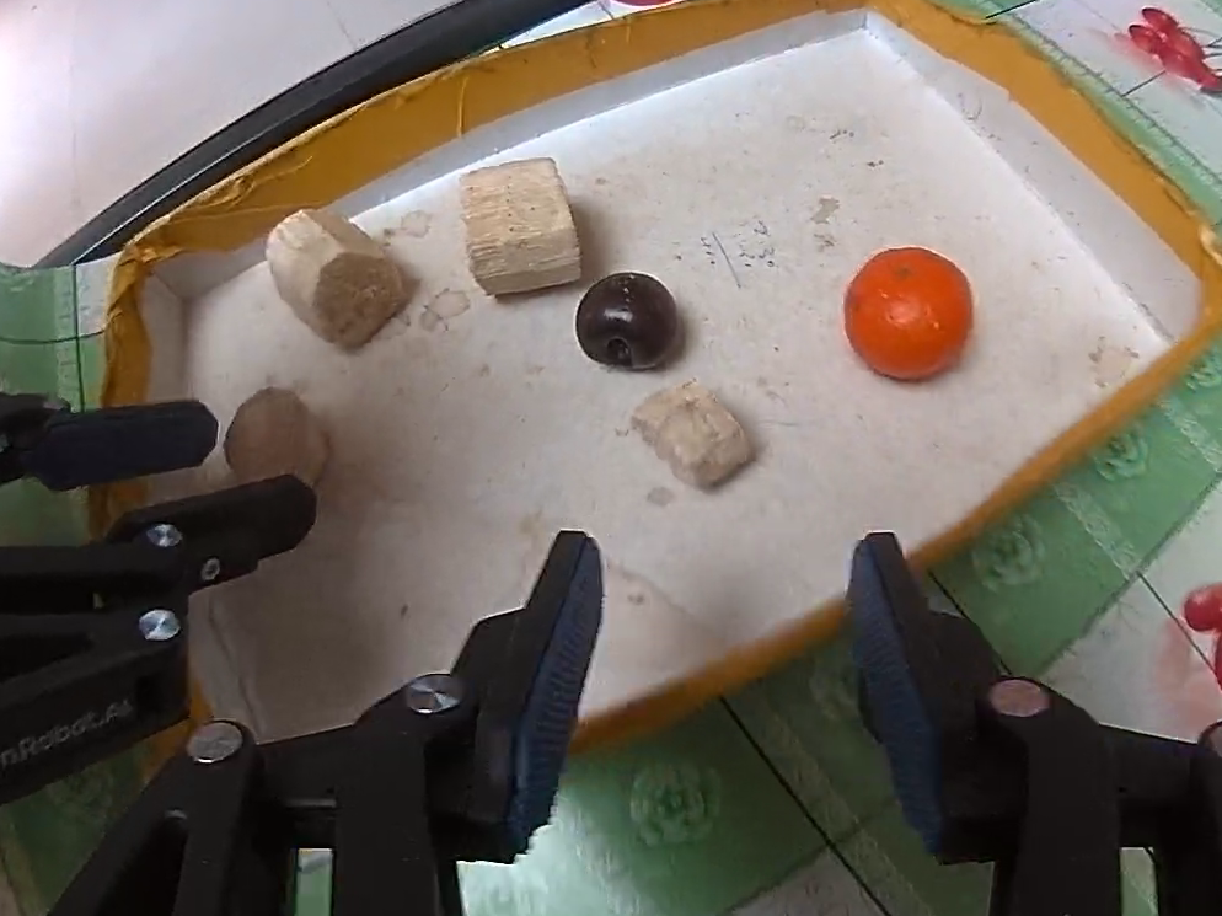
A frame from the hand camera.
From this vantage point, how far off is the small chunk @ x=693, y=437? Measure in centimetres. 17.3 cm.
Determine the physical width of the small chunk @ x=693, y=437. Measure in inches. 0.8 in.
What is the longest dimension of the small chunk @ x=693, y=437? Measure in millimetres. 28 mm.
